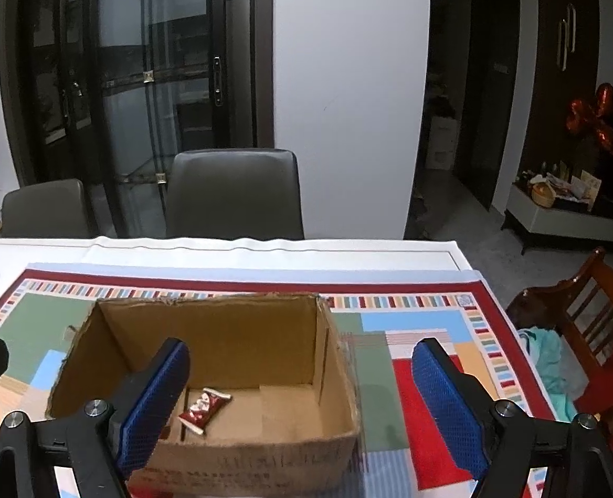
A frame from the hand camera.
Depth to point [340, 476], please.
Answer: Around 223 mm
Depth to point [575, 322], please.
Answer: Around 567 mm
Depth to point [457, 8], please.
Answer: Around 2483 mm
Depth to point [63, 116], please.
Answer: Around 1277 mm
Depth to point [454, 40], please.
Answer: Around 2716 mm
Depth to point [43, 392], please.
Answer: Around 311 mm
